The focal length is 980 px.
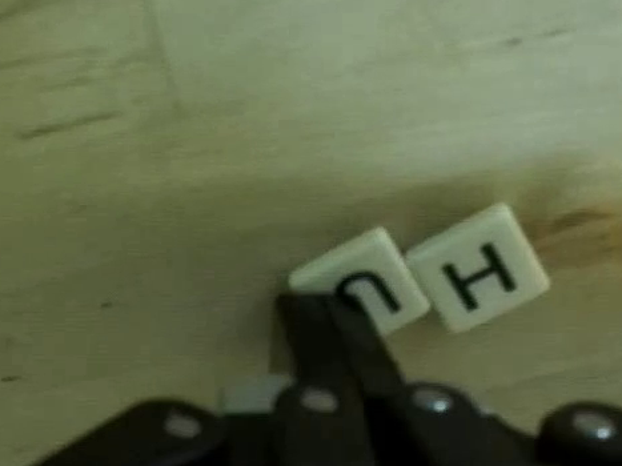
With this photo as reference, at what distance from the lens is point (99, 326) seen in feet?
0.567

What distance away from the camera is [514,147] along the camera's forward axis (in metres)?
0.166

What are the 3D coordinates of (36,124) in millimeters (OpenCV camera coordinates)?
(-43, -17, 151)

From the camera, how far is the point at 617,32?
15.9cm

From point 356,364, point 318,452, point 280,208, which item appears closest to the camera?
point 318,452

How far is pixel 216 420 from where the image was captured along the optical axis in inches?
4.77

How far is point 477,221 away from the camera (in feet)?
0.563

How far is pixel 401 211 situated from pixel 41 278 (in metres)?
0.063

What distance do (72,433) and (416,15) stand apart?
0.099 m

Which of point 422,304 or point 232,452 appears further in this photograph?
point 422,304

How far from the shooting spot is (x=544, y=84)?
161mm

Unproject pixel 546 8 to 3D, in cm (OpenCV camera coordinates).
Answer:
(3.4, -3.3, 15.5)

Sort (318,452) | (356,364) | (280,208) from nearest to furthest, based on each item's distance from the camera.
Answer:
1. (318,452)
2. (356,364)
3. (280,208)

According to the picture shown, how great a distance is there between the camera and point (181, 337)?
0.579ft

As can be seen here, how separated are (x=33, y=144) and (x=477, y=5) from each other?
0.233ft

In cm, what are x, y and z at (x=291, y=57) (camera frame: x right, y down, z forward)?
(-0.3, -2.7, 15.3)

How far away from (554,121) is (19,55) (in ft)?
0.279

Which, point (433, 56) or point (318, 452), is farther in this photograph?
point (433, 56)

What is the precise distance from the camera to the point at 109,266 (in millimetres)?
167

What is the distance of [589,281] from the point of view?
0.182m

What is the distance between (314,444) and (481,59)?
0.229ft

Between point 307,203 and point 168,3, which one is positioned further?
point 307,203

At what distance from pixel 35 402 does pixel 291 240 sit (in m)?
0.058
